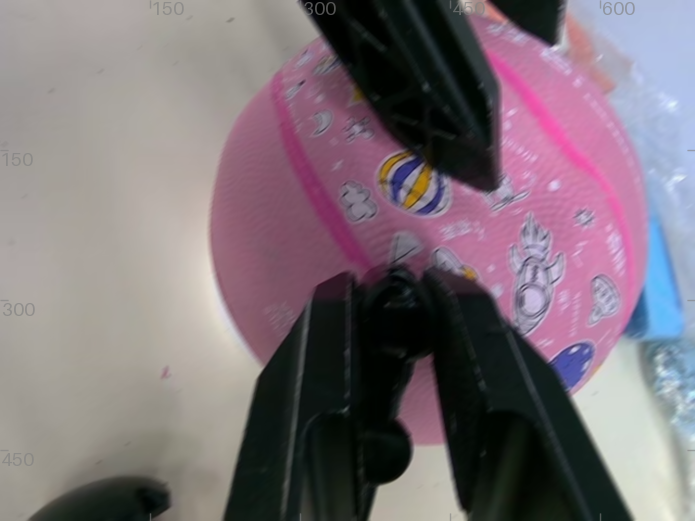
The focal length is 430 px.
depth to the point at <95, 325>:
18.2 centimeters
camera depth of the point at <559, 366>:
11.9 centimeters
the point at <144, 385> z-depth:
18.5 centimeters
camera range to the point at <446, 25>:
8.1 centimeters
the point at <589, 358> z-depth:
12.4 centimeters
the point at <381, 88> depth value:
9.6 centimeters
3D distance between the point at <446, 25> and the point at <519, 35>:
6.6 centimeters
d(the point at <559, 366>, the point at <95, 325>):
18.1 centimeters
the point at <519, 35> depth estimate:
13.1 centimeters
